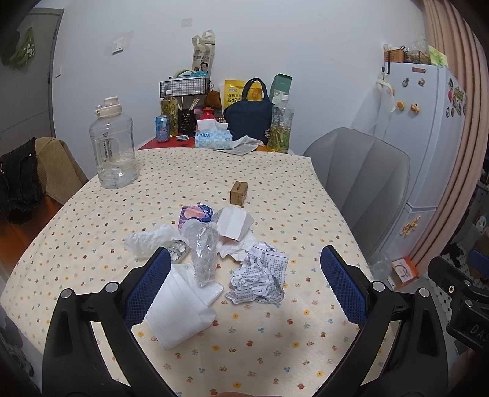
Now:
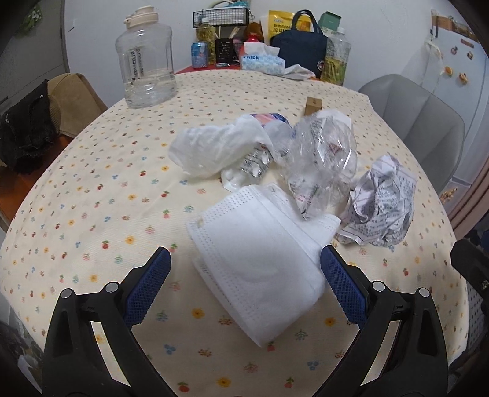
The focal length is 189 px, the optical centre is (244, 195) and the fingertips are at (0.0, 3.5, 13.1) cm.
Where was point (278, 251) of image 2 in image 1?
[178, 309]
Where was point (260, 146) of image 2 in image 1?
[177, 241]
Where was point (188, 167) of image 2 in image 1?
[136, 253]
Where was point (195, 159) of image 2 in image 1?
[139, 249]
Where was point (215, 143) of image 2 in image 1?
[148, 242]
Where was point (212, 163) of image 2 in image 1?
[149, 251]
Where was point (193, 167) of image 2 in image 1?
[139, 253]
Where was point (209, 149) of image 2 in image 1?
[145, 245]
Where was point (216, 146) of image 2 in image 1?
[149, 243]
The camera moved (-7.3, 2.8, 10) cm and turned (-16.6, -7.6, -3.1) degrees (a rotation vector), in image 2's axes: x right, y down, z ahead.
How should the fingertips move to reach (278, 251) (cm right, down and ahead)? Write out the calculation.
Match in image 1: (178, 309)
Lens distortion: too large to triangulate
Depth by eye ≈ 11.1 cm
Right of the camera ≈ 2.1 cm
Down from the camera ≈ 3.4 cm
From the fingertips = (right, down, depth) − fingertips = (2.1, 3.4, 11.1) − (0.0, 3.5, 13.1) = (2.1, -0.1, -2.0) cm
Between the fingers? maybe
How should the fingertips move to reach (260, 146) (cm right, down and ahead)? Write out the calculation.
Match in image 1: (177, 241)
Lens distortion: too large to triangulate
Depth by eye ≈ 15.6 cm
Right of the camera ≈ 1.4 cm
Down from the camera ≈ -4.2 cm
From the fingertips = (right, down, depth) − fingertips = (1.4, -4.2, 15.6) − (0.0, 3.5, 13.1) = (1.4, -7.7, 2.5) cm
Between the fingers? no
